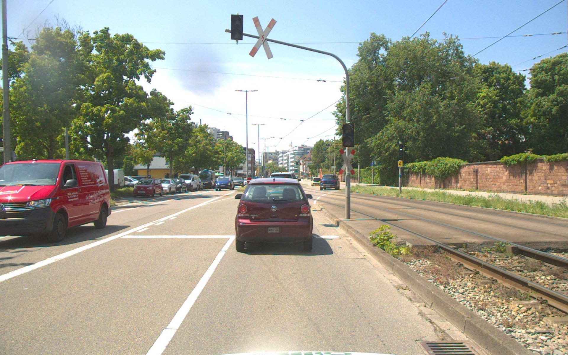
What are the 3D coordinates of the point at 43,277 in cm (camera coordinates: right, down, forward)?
(-370, 149, 722)

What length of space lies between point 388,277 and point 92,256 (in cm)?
563

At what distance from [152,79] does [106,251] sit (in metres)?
29.7

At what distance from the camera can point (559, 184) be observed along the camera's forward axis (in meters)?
24.7

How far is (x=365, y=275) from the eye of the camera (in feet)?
24.9

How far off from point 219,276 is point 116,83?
107ft

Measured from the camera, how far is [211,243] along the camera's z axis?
36.3ft

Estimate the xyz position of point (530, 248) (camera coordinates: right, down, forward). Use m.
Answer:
(4.98, 1.44, 9.83)

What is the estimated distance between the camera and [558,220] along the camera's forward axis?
14374mm

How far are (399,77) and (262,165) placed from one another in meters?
19.0

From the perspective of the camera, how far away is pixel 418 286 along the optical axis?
261 inches

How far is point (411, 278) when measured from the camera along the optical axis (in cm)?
695

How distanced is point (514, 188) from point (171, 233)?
23.8m

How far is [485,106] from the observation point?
76.1 meters

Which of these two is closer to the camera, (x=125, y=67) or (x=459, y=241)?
(x=459, y=241)

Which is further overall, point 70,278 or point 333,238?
point 333,238

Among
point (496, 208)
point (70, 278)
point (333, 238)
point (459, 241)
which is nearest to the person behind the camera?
point (70, 278)

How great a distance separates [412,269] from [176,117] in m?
53.0

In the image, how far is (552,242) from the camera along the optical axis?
10.0m

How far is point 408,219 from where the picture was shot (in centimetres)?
1524

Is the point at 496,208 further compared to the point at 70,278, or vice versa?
the point at 496,208

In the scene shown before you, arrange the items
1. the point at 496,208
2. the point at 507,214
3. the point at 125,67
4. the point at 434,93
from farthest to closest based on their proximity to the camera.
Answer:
the point at 434,93 → the point at 125,67 → the point at 496,208 → the point at 507,214

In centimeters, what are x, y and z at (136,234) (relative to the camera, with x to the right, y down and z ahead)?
(-403, 152, 1262)
